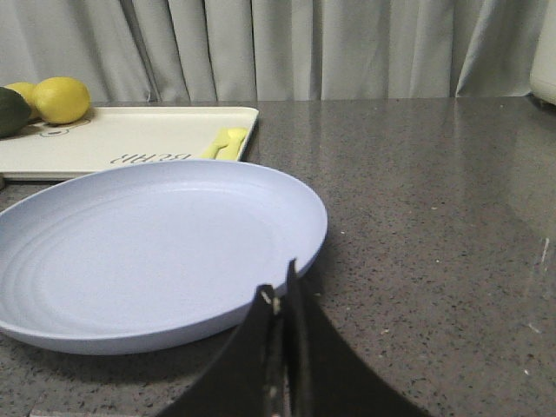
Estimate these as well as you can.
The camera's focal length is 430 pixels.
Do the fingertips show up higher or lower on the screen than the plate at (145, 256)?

lower

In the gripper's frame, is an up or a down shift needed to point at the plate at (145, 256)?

down

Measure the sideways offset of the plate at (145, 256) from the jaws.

9.4 cm left

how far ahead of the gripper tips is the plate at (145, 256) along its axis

16.5 cm

